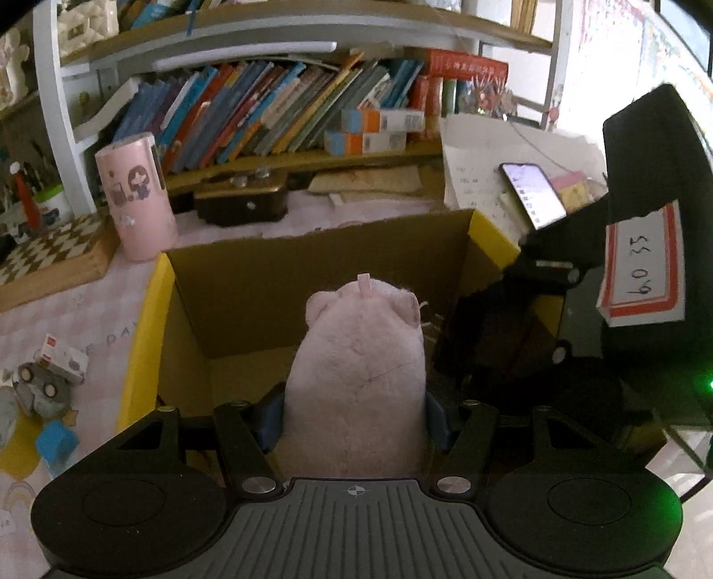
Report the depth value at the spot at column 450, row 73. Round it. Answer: Estimated at 55 centimetres.
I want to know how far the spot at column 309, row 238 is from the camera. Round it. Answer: Approximately 22 centimetres.
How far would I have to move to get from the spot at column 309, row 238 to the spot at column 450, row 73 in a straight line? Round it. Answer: Best guess: 59 centimetres.
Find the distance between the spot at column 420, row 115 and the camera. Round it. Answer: Roughly 54 centimetres from the viewpoint.
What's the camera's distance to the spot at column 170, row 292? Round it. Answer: I'd estimate 20 centimetres.
